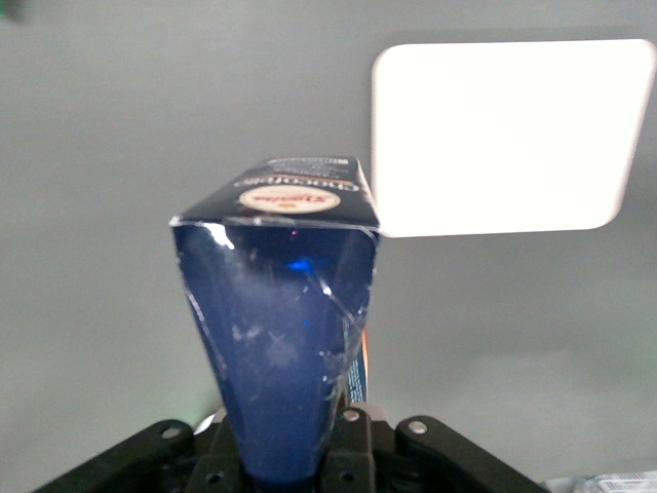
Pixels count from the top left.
Along the camera's viewing axis, pixel (x=23, y=166) is 47.3 cm out.
The direct distance between the cookie box at (x=279, y=339) and pixel (x=127, y=393) works out to 67.0 cm.
By my estimate, pixel (x=127, y=393) is 63.1 cm from the camera.
